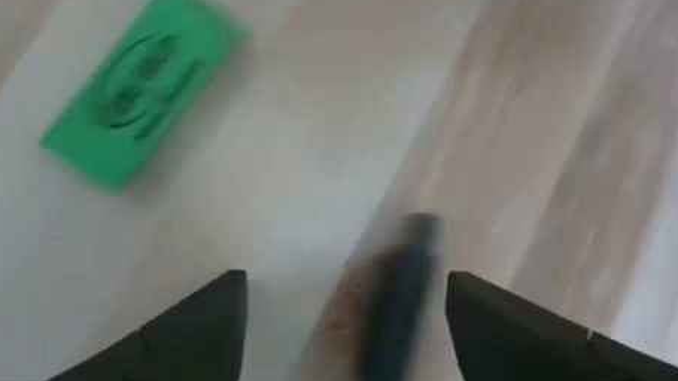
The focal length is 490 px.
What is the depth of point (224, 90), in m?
0.115
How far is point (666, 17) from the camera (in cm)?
15.0
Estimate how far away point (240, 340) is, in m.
0.099
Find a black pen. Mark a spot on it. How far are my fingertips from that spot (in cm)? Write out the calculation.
Where the fingertips would meet: at (349, 288), depth ≈ 10.9 cm
Black pen: at (391, 335), depth ≈ 12.2 cm
Ahead = object depth - fingertip depth = 12.2 - 10.9 = 1.3 cm
Right of the fingertips ≈ 1.2 cm
Down from the fingertips ≈ 1.4 cm
Total distance = √(ahead² + right² + down²) = √(1.3² + 1.2² + 1.4²) = 2.3 cm
